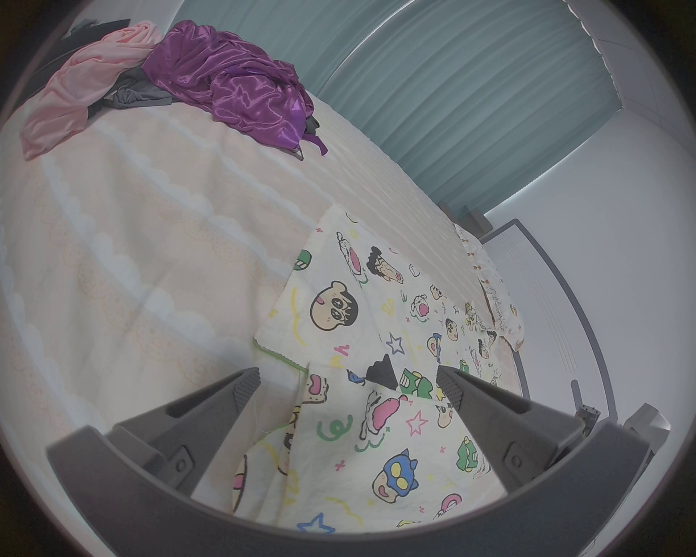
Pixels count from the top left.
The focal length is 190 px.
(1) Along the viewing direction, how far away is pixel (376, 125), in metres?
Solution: 1.070 m
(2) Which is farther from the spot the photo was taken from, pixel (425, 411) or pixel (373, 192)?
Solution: Pixel (373, 192)
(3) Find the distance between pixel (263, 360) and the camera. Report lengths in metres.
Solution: 0.109 m
